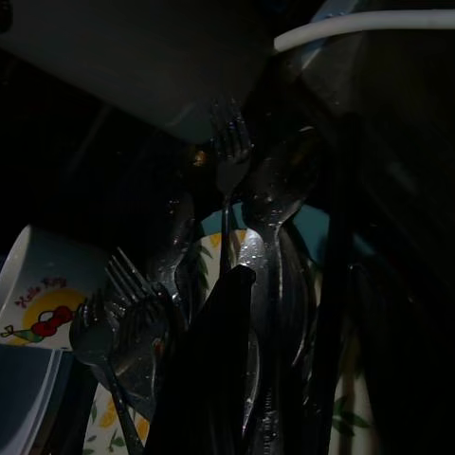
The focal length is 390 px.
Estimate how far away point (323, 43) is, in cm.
27.2
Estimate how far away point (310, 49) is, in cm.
27.5
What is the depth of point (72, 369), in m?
0.336
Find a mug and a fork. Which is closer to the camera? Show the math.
Mug: at (50, 272), depth ≈ 26.1 cm
Fork: at (231, 142), depth ≈ 20.3 cm
Comparison: 20.3 < 26.1
Closer: fork
